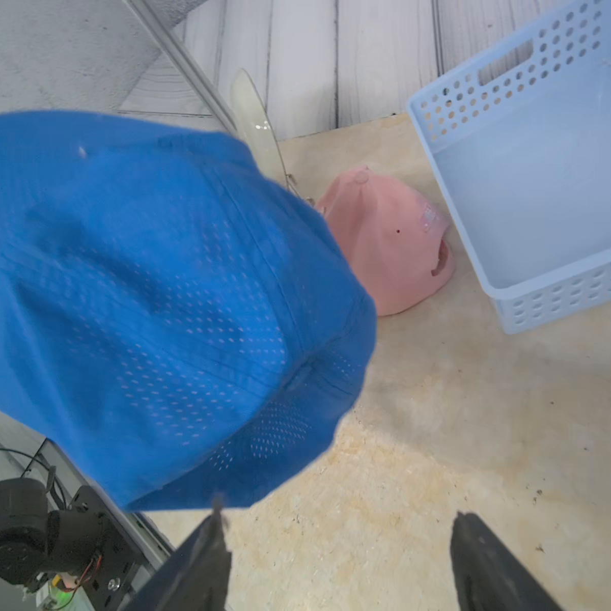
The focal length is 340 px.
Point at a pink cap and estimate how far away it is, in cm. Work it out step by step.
Location: (390, 244)
Endpoints: (354, 168), (429, 296)
Size in the image = √((429 − 354)² + (296 − 168)²) = 148 px
Physical size ≈ 14.8 cm
Distance = focal length × physical size ÷ size in the image = 340 × 14.8 ÷ 148 = 34.0 cm
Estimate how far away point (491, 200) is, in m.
0.386
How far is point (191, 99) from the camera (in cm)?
72.1
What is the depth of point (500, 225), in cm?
36.7
